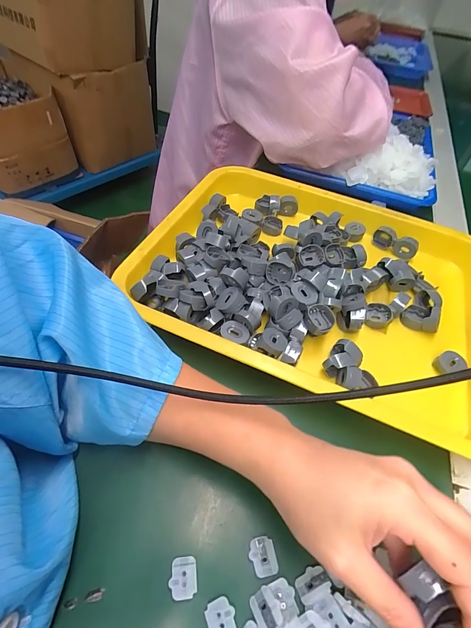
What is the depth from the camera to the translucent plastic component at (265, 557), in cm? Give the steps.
Edge pixels: (257, 537), (267, 577)
Actual size across the line of sight: about 2.8 cm
Apparent size = sqrt((267 - 257)^2 + (577 - 537)^2) = 41 px
Focal length: about 320 px
Depth = focal length * actual size / apparent size = 320 * 2.8 / 41 = 21.9 cm
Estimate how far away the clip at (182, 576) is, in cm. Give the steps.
Edge pixels: (180, 556), (183, 601)
Actual size across the line of sight: about 2.9 cm
Apparent size = sqrt((183 - 180)^2 + (601 - 556)^2) = 45 px
Depth = focal length * actual size / apparent size = 320 * 2.9 / 45 = 20.6 cm
